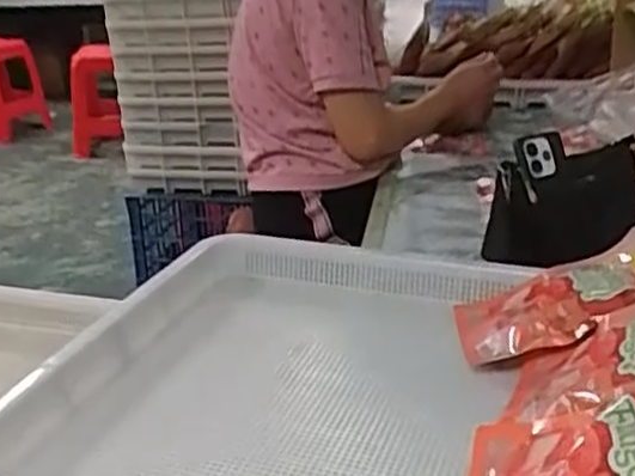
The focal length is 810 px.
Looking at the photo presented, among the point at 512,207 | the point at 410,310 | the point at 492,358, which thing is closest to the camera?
the point at 492,358

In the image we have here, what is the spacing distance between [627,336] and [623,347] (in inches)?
0.60

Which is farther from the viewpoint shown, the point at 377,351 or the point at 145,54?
the point at 145,54

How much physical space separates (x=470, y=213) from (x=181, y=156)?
0.921 meters

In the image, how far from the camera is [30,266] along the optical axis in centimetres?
277.3

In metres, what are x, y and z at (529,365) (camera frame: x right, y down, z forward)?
(0.194, 0.117, 0.749)

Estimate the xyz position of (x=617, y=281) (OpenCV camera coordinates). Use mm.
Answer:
(290, 42, 793)

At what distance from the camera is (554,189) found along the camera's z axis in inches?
41.11

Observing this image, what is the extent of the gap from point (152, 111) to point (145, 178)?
8.62 inches

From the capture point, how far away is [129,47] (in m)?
1.814

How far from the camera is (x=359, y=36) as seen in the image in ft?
4.180

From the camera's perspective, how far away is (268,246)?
97.4 cm

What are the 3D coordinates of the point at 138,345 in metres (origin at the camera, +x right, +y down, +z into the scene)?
(-0.183, 0.109, 0.822)

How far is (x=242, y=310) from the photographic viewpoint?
2.984 feet

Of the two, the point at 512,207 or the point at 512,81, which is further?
the point at 512,81

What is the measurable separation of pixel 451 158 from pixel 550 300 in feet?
2.526

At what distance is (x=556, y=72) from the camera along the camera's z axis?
1981 mm

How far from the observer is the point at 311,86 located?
135.4 centimetres

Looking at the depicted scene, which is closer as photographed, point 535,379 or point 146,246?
point 535,379

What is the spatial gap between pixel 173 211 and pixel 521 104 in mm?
921

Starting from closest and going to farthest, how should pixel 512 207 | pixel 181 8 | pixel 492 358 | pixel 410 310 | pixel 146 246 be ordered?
pixel 492 358, pixel 410 310, pixel 512 207, pixel 181 8, pixel 146 246

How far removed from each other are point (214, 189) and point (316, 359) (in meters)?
1.260

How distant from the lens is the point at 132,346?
2.641 feet
